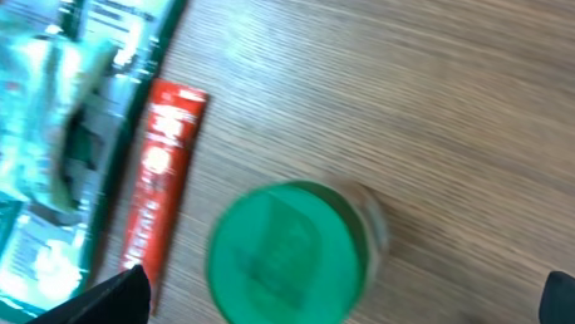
The gripper tips — how far from the green-lidded round container @ column 296, row 250?
A) 5.9 centimeters
B) 20.1 centimeters
C) 37.0 centimeters
D) 10.9 centimeters
A
What left/right and up/down correction puts the green glove package @ column 82, row 21 dead ahead of the jaws?
A) left: 18.2 centimeters / down: 3.1 centimeters
B) left: 18.2 centimeters / up: 3.1 centimeters
C) right: 18.2 centimeters / up: 3.1 centimeters
D) right: 18.2 centimeters / down: 3.1 centimeters
B
In the left-right direction, how far is the packet @ column 177, row 103 from the fingers?
A) left: 10.8 centimeters
B) right: 10.8 centimeters
A
